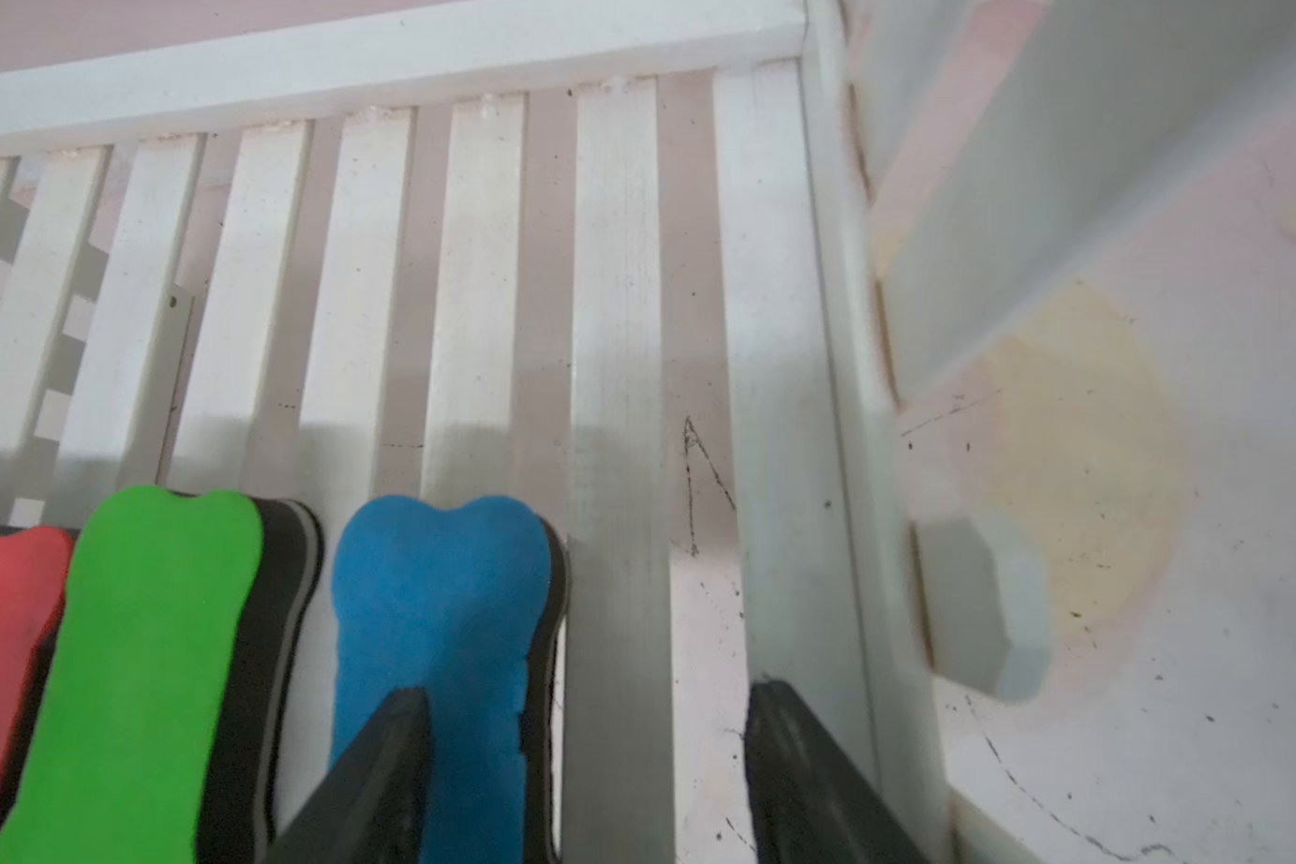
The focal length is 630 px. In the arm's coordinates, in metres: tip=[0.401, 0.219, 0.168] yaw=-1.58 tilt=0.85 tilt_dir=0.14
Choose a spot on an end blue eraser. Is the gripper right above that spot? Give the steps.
End blue eraser: at (433, 587)
Where the gripper would land: (601, 707)
Gap right in the image ≈ -0.022 m
Gap up in the image ≈ 0.017 m
Image right, in the arm's axes = (cos(yaw), sin(yaw)) = (cos(-1.58), sin(-1.58)) = (-0.009, -1.000)
Image up, in the arm's axes = (-sin(yaw), cos(yaw)) = (1.000, -0.009)
Move = gap right × image right + gap up × image up = -0.022 × (-0.009, -1.000) + 0.017 × (1.000, -0.009) = (0.017, 0.022) m
Target = tip + move = (0.401, 0.219) + (0.017, 0.022) = (0.418, 0.241) m
Distance to move = √(0.017² + 0.022²) = 0.028 m
Lined up (within 0.02 m)? 0.028 ≥ 0.02, so no
